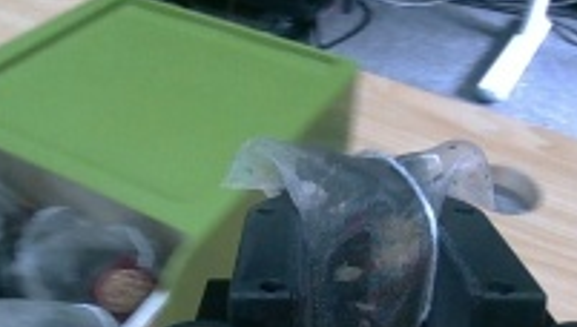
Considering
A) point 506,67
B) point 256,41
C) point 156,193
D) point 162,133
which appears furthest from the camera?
point 506,67

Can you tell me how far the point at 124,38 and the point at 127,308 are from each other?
0.134 metres

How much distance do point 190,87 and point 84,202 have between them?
6.8cm

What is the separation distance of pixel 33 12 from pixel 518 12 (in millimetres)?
1747

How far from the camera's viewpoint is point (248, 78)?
0.262 metres

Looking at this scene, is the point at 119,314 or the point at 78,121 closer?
the point at 119,314

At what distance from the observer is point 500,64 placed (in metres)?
1.688

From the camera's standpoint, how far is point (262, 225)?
0.093m

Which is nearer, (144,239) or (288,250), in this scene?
(288,250)

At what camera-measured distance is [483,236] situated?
90mm

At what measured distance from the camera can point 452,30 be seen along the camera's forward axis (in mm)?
1904

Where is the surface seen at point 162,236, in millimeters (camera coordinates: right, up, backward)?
(-40, -24, -199)

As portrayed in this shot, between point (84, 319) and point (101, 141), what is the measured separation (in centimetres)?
7.1

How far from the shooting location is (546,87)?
163.5 centimetres

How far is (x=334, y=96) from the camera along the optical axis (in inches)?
9.84

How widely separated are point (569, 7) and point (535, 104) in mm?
604

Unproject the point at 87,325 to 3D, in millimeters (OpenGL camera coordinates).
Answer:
(-58, -47, -176)

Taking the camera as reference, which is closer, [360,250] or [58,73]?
[360,250]

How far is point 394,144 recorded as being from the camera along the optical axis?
43.9 centimetres

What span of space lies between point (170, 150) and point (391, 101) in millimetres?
290

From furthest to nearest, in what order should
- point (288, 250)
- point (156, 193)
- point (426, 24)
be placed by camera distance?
point (426, 24)
point (156, 193)
point (288, 250)

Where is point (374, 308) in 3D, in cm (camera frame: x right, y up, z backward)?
(1.3, -2.2, -9.2)

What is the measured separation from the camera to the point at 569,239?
37.0 cm
